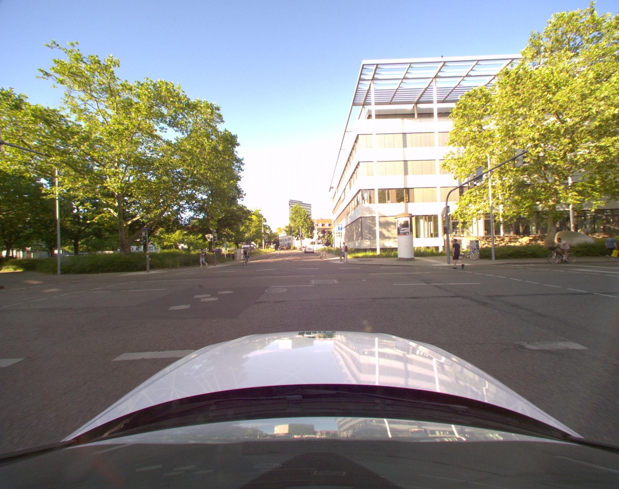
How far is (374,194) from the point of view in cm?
3169

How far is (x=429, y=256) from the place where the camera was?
23.4 meters

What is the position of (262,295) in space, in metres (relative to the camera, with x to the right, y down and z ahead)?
(-1.63, 1.65, 7.34)

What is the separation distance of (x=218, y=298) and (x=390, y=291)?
5.44 m

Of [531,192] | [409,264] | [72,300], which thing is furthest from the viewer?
[531,192]

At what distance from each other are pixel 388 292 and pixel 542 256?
762 inches

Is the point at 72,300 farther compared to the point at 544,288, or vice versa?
the point at 72,300

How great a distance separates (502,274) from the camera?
10446 millimetres

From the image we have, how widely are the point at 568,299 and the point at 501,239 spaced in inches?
1012

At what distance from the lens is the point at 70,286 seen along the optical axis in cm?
1171

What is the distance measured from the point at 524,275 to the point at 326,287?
904 cm

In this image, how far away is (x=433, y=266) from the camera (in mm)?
16414

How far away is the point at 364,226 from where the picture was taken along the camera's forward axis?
1242 inches

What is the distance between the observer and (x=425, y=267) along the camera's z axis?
15300 mm

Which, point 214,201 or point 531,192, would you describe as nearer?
point 531,192

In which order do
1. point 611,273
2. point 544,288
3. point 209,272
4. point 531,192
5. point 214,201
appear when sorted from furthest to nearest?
1. point 214,201
2. point 531,192
3. point 209,272
4. point 611,273
5. point 544,288

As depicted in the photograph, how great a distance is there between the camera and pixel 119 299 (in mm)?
7664

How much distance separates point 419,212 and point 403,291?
27096mm

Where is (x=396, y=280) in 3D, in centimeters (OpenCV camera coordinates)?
(344, 154, 968)

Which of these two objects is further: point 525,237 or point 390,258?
point 525,237

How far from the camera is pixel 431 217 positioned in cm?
3401

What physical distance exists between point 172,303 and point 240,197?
81.0ft

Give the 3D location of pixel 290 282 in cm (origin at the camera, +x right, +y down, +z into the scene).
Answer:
(-97, 165, 971)
